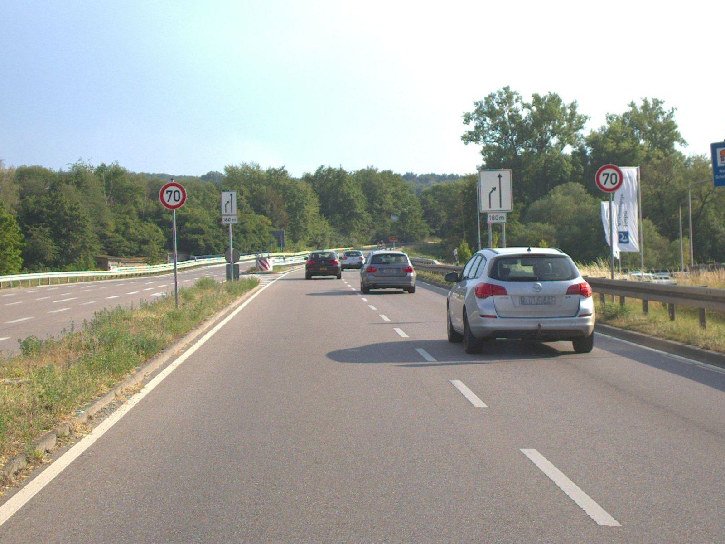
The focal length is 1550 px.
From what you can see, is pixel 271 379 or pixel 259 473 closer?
pixel 259 473

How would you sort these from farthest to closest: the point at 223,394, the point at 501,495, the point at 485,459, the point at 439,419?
the point at 223,394 → the point at 439,419 → the point at 485,459 → the point at 501,495

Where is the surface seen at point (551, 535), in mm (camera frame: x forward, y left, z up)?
(8242, -998, -1384)

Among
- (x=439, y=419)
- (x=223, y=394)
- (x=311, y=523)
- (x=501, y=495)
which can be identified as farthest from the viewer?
(x=223, y=394)

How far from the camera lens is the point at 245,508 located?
9.15 metres

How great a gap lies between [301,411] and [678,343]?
9460 millimetres

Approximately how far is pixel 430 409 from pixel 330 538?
6697mm

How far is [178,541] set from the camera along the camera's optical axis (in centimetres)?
822

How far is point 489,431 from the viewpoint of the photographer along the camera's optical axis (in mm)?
13025

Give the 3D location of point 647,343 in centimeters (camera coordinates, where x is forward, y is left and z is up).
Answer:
(2436, -445, -111)

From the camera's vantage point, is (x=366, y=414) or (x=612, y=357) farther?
(x=612, y=357)

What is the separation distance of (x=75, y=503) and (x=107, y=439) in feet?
10.2

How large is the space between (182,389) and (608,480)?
7564 mm

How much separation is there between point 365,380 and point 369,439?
5.46m

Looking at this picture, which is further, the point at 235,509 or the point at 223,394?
the point at 223,394

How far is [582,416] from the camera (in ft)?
46.4

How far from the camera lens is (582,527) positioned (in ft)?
28.1

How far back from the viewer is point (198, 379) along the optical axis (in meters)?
18.2

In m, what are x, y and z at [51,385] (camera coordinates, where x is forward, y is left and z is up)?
(15.20, 3.06, -1.11)

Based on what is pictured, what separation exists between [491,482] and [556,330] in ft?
33.4

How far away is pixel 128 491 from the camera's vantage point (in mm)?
9785

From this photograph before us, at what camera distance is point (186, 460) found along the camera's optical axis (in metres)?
11.2

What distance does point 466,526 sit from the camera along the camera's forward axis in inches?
338
